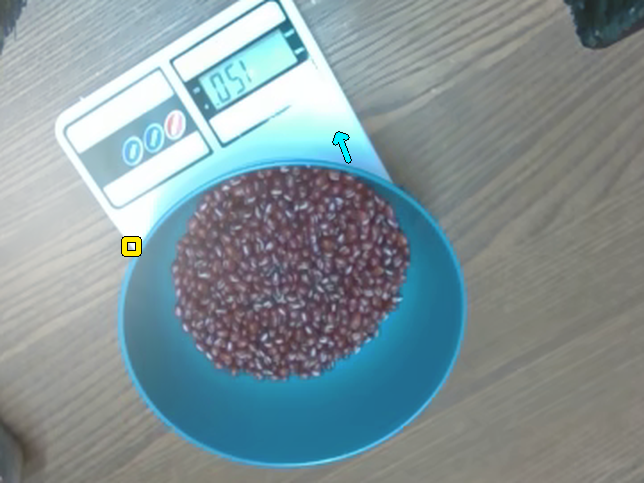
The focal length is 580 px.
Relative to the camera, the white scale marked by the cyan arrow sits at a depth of 12.9 in.
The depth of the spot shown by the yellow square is 14.2 in.
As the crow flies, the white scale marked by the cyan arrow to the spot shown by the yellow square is 5.9 in.
